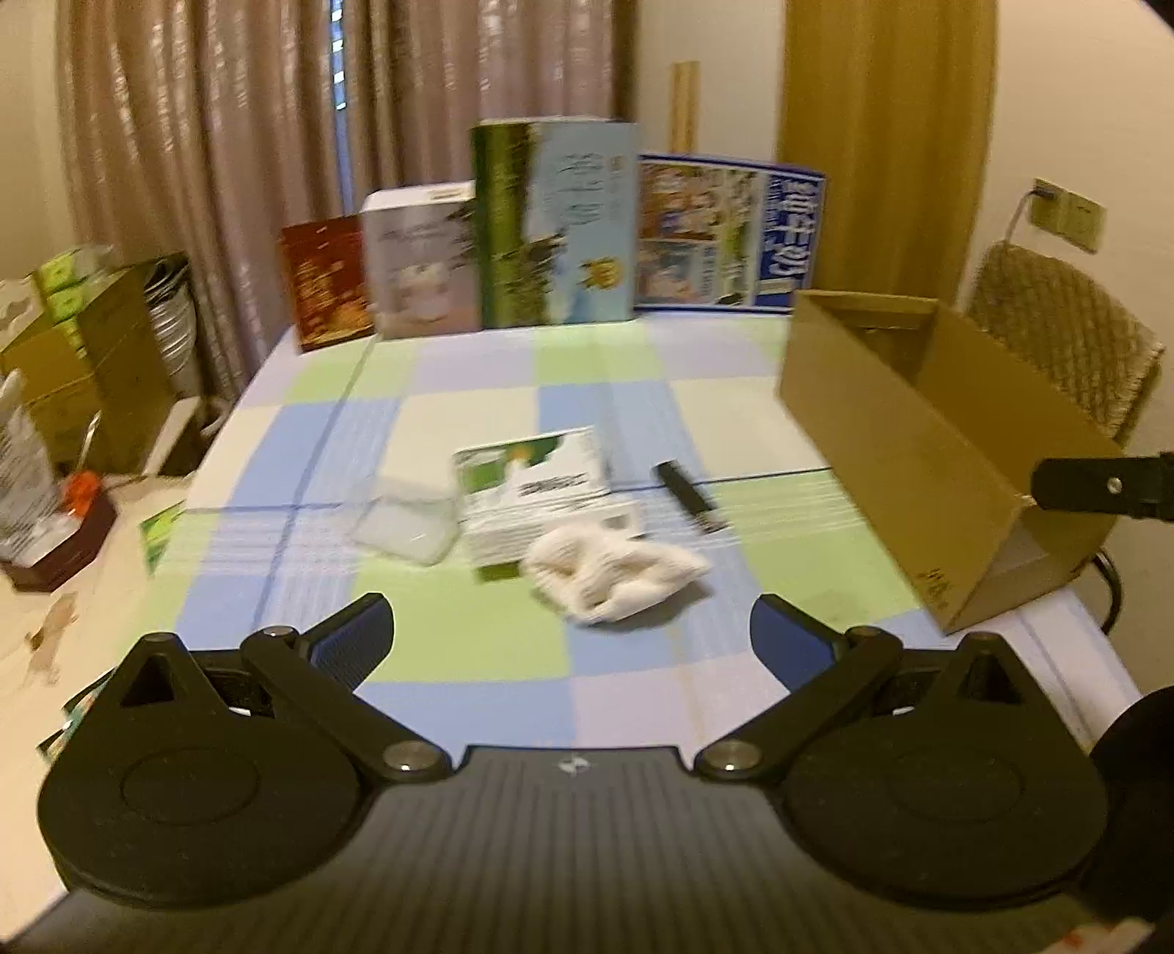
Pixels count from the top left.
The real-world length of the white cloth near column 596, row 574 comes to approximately ten centimetres.
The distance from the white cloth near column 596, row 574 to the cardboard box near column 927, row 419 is twenty-six centimetres.
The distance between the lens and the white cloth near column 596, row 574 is thirty-three centimetres.
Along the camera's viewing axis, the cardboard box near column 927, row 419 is thirty-four centimetres out.
